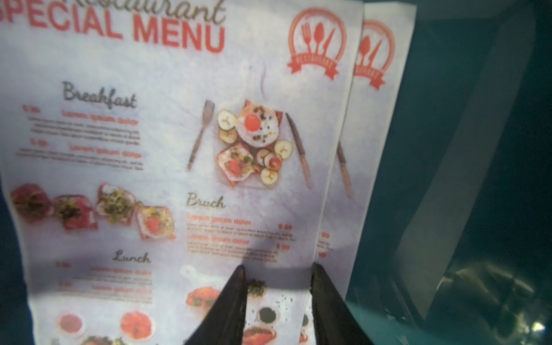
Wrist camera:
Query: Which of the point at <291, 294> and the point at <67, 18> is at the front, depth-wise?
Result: the point at <67, 18>
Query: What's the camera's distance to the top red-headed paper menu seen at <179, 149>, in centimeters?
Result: about 7.7 centimeters
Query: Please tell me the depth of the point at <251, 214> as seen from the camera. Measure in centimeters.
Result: about 8.4 centimeters
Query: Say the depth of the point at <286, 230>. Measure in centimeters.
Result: about 8.5 centimeters
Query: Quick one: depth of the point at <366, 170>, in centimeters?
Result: about 7.8 centimeters
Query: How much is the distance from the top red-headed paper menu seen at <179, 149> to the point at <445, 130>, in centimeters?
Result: about 10.2 centimeters
